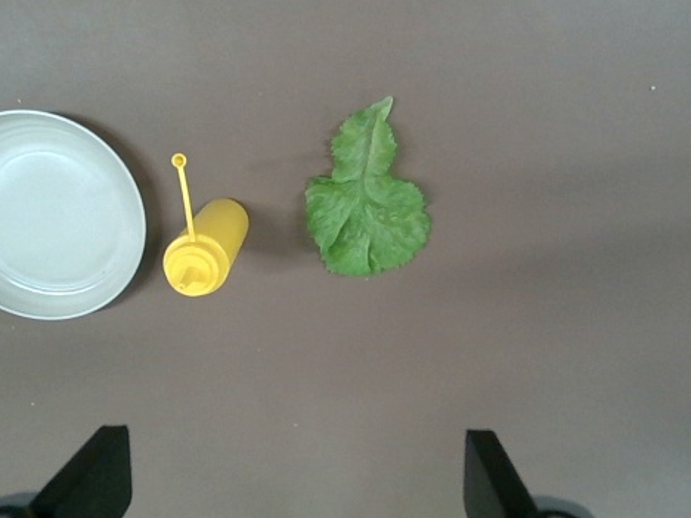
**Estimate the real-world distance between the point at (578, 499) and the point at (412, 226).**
About 38.1 centimeters.

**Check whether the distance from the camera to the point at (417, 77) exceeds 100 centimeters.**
No.

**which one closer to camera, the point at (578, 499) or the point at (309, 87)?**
The point at (309, 87) sits closer.

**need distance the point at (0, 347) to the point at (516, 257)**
Around 53.2 centimeters.

